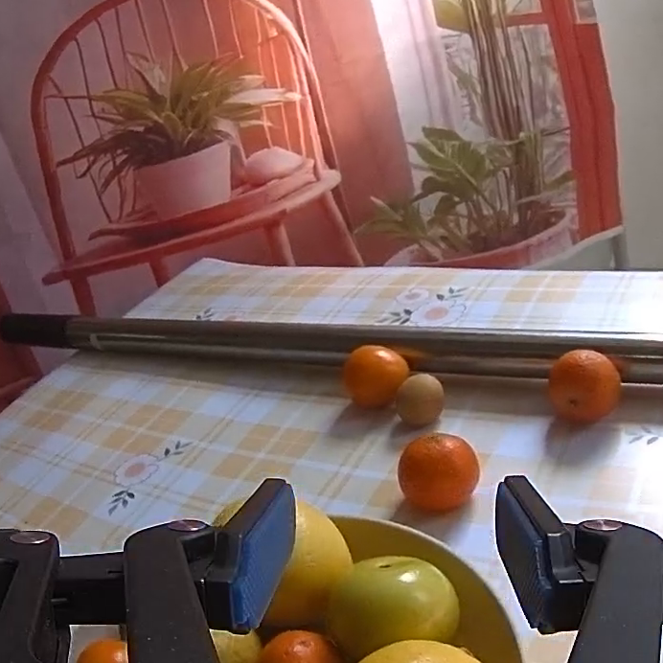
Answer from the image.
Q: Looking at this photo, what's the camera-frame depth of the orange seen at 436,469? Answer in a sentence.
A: The distance from the camera to the orange seen at 436,469 is 0.319 m.
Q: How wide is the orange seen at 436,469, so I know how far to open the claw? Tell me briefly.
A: Width-wise, the orange seen at 436,469 comes in at 0.038 m.
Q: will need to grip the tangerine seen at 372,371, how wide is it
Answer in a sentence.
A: A grasp on the tangerine seen at 372,371 requires a jaw opening of about 0.034 m.
